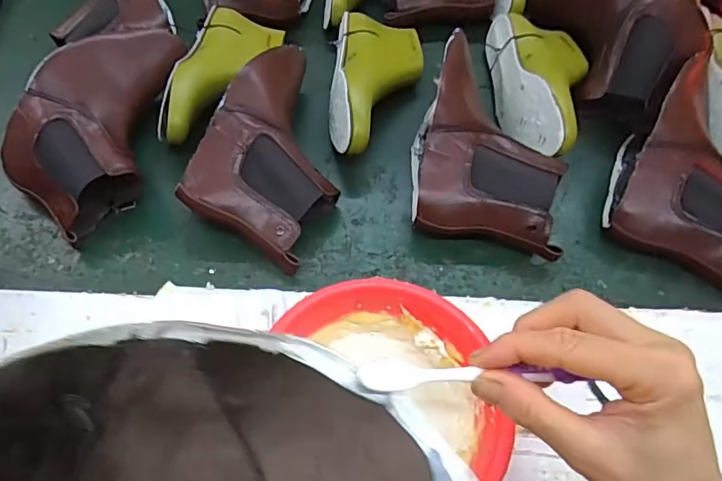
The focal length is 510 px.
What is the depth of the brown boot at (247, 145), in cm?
56.6
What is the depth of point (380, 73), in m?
0.586
